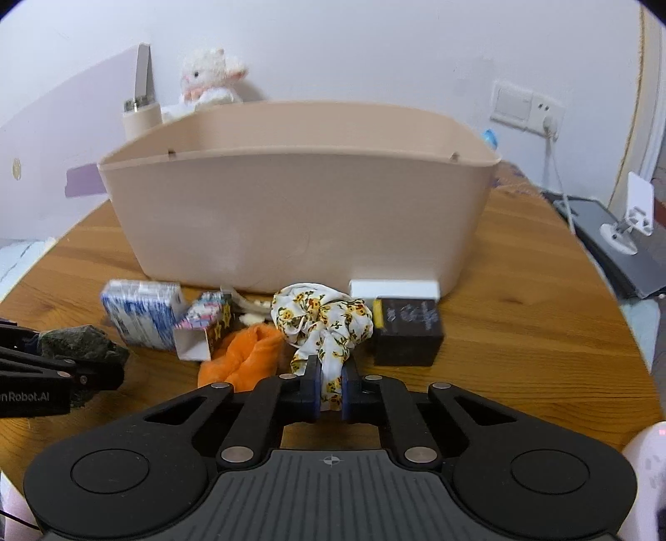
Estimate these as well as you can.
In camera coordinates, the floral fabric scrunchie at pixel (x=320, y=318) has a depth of 15 centimeters.
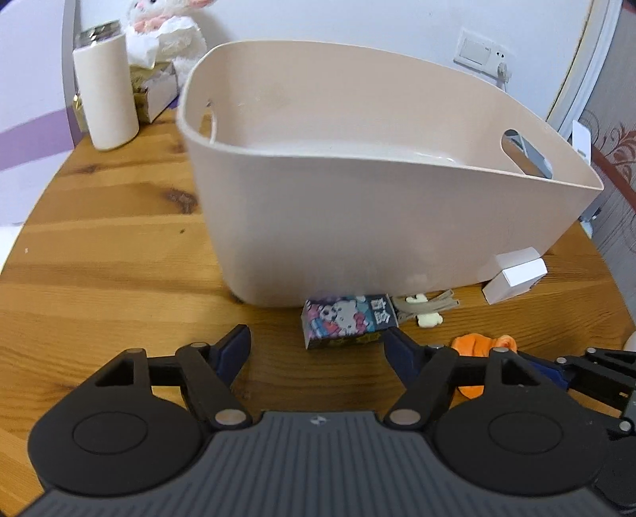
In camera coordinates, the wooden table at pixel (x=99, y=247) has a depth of 19 centimeters.
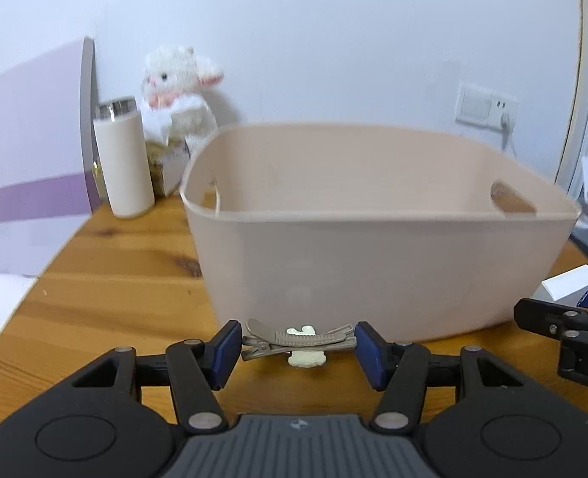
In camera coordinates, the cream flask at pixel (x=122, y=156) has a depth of 34 centimeters.
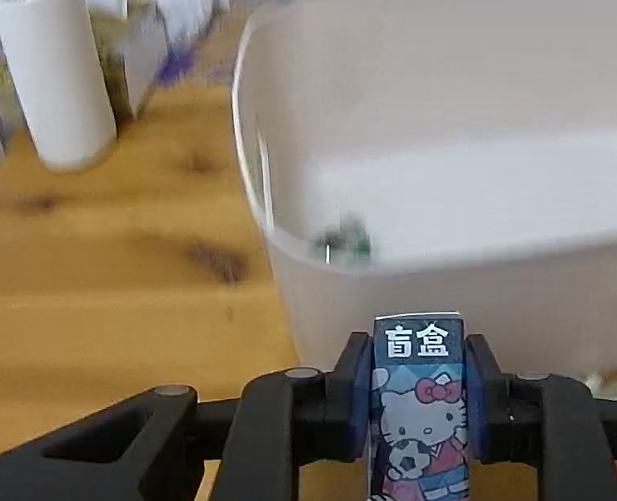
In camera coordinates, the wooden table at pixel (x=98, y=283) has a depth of 33 centimeters.
